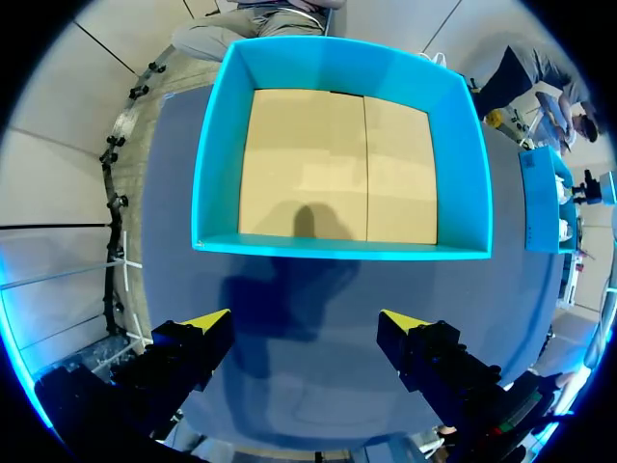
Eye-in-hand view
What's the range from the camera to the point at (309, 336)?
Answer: 33.8 centimeters
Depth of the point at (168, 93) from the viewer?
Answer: 104.0 centimeters
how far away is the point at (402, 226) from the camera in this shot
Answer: 32.8 centimeters
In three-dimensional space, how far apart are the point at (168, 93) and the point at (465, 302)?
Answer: 207.9 centimeters
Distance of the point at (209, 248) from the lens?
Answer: 18.9 centimeters
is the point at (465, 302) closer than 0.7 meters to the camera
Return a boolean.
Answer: true
